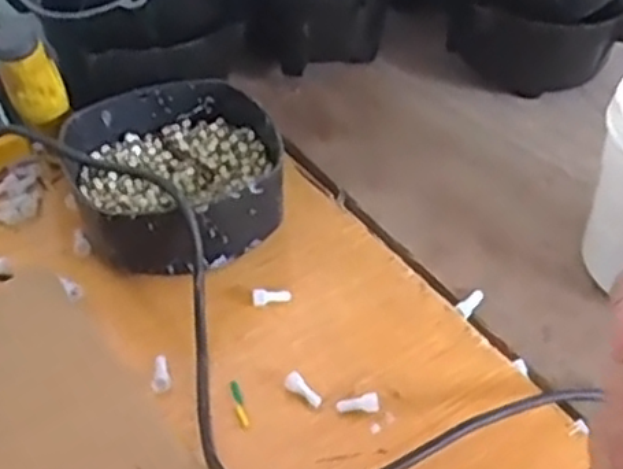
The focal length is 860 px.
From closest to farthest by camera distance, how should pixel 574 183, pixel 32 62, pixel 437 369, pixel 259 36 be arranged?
pixel 437 369 < pixel 32 62 < pixel 574 183 < pixel 259 36

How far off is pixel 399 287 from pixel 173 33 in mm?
217

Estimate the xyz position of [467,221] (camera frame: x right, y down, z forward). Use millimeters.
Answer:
(93, -8, 512)

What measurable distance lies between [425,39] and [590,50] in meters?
0.133

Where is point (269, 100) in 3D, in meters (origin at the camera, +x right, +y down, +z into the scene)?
(-0.030, -0.095, 0.613)

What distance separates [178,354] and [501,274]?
0.184 m

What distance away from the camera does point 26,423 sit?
40.6 cm

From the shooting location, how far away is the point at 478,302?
1.511 ft

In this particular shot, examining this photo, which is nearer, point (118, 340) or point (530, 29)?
point (118, 340)

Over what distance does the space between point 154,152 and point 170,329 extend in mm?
126

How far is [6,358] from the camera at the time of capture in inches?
17.13

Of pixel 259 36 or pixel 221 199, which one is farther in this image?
pixel 259 36

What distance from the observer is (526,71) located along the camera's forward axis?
1.938ft

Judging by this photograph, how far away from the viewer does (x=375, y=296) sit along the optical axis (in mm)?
468

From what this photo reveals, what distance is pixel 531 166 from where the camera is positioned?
0.549 meters

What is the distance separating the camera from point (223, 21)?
1.859ft

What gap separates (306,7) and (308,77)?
6.2 cm

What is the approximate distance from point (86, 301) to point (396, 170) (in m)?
0.211

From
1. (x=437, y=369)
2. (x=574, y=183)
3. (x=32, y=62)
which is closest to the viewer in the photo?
(x=437, y=369)

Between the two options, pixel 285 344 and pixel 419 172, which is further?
pixel 419 172

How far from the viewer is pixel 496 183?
53.7 cm

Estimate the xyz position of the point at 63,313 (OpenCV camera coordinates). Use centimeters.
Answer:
(-13.3, 4.2, 46.0)

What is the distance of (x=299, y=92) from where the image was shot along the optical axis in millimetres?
622
